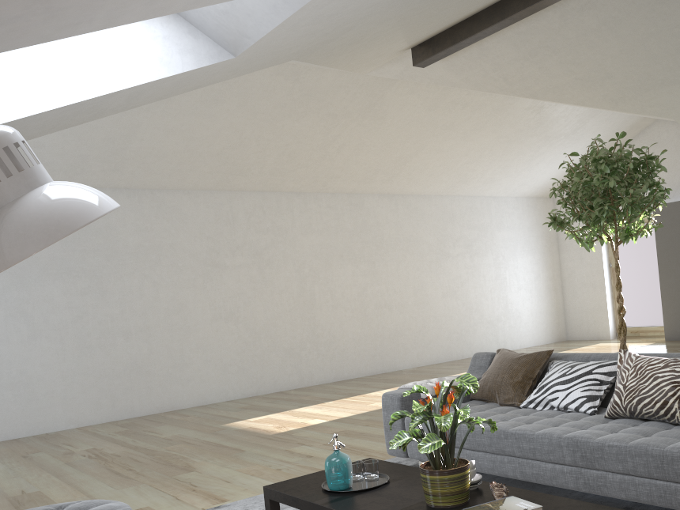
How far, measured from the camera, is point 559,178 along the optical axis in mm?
12521

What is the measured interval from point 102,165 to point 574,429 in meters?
6.60

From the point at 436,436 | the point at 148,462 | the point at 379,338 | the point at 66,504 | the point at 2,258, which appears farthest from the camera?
the point at 379,338

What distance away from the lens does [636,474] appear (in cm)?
285

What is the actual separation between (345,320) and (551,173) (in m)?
4.75

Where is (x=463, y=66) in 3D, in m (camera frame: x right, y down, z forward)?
(1.31, -1.99, 7.46)

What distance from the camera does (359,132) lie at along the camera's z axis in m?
9.21

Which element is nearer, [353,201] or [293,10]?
[293,10]

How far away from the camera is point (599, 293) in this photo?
492 inches

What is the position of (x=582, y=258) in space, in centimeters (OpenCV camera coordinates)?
(453, 6, 1279)

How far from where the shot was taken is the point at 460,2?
534 cm

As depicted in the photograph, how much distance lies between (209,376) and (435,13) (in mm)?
5626

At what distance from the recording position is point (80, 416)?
829cm

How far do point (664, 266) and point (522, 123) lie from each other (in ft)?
11.4

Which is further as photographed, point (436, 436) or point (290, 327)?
point (290, 327)

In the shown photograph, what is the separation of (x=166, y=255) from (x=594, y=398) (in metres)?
6.52

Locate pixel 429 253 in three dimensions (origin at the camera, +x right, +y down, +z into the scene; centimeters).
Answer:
(147, -3, 1144)

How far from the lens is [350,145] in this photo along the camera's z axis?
9.45 meters

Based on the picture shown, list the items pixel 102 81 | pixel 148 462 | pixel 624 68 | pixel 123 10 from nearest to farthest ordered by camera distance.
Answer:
pixel 123 10, pixel 102 81, pixel 148 462, pixel 624 68

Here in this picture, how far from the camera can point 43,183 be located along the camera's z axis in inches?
32.0

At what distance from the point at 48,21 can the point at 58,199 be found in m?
1.59

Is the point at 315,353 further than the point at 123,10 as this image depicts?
Yes

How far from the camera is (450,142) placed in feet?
33.3
